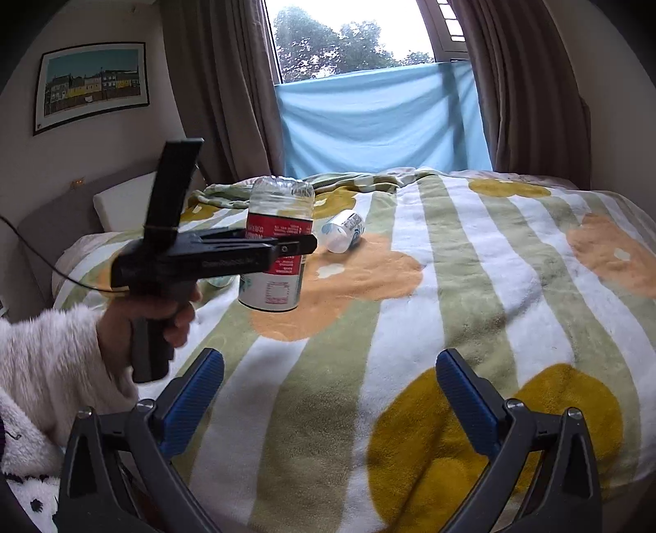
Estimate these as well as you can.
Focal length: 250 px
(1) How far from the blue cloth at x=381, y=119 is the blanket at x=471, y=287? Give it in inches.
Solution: Estimated: 43.8 inches.
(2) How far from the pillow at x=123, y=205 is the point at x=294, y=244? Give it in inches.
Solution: Estimated: 41.2 inches.
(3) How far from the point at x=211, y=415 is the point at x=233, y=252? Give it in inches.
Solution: Estimated: 6.2 inches.
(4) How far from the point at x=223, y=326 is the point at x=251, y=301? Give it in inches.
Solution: Estimated: 4.6 inches.
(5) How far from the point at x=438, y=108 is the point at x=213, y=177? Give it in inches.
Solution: Estimated: 48.7 inches.
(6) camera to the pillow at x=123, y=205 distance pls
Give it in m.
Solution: Around 0.773 metres.
